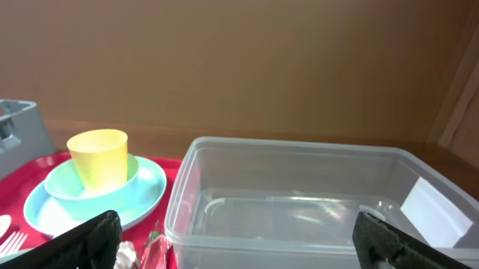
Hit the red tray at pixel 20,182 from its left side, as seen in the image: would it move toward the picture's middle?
yes
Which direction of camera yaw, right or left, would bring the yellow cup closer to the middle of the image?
left
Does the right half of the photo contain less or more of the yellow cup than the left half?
less
